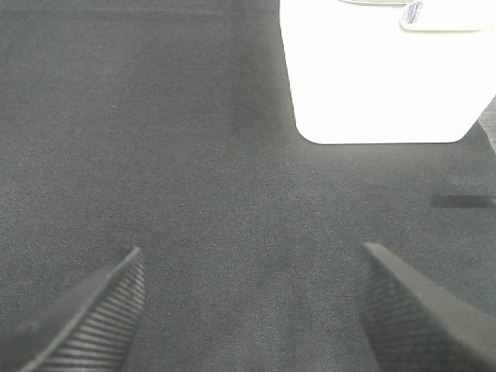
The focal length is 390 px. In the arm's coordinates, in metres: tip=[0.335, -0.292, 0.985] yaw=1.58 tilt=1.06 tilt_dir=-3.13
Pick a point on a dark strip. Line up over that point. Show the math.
Dark strip: at (463, 201)
Spot straight below the gripper: below the picture
Error right in the picture ≈ 0.243 m
Error up in the picture ≈ 0.193 m
Picture right, in the arm's axes = (cos(yaw), sin(yaw)) = (cos(1.58), sin(1.58)) = (-0.009, 1.000)
Picture up, in the arm's axes = (-sin(yaw), cos(yaw)) = (-1.000, -0.009)
Move = error right × picture right + error up × picture up = 0.243 × (-0.009, 1.000) + 0.193 × (-1.000, -0.009) = (-0.195, 0.241) m
Target = tip + move = (0.335, -0.292) + (-0.195, 0.241) = (0.140, -0.051) m
Distance to move = √((-0.195)² + 0.241²) = 0.310 m
Lined up before the move (within 0.02 m)? 0.310 ≥ 0.02, so no
